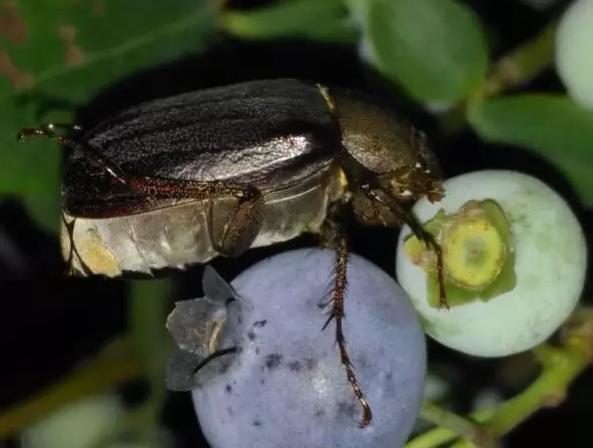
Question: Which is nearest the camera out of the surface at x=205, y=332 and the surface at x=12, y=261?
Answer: That's the surface at x=205, y=332.

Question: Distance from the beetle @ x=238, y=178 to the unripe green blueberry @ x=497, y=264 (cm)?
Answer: My estimate is 1.5 centimeters.

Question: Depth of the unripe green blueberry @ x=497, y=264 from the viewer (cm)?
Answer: Looks like 8.6 centimeters.

